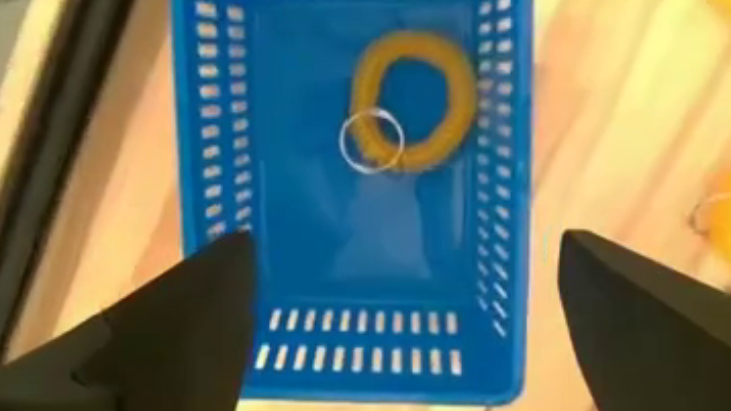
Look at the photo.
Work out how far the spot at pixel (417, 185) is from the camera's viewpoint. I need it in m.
approx. 0.265 meters
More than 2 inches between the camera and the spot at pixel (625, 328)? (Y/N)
Y
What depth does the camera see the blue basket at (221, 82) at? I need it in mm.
approx. 233 millimeters
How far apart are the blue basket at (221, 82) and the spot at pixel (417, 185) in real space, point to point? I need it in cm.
approx. 8.7 centimeters
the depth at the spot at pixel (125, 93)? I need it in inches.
approx. 10.5 inches
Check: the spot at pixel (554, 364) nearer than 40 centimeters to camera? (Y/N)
Y
